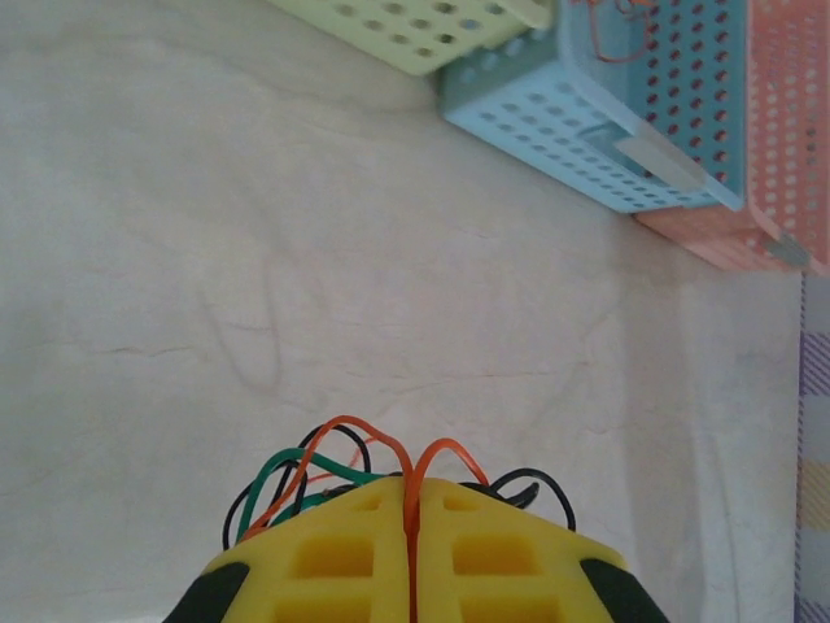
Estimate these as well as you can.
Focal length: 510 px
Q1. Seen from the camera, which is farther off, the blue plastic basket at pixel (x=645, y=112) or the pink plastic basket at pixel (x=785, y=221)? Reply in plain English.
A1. Of the blue plastic basket at pixel (x=645, y=112) and the pink plastic basket at pixel (x=785, y=221), the one sitting further away is the pink plastic basket.

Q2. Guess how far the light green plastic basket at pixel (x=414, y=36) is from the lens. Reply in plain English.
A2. The camera depth at the light green plastic basket at pixel (x=414, y=36) is 22.9 cm.

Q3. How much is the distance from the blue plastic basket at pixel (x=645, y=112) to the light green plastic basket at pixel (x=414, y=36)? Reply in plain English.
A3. A straight line from the blue plastic basket at pixel (x=645, y=112) to the light green plastic basket at pixel (x=414, y=36) would be 23.9 cm long.

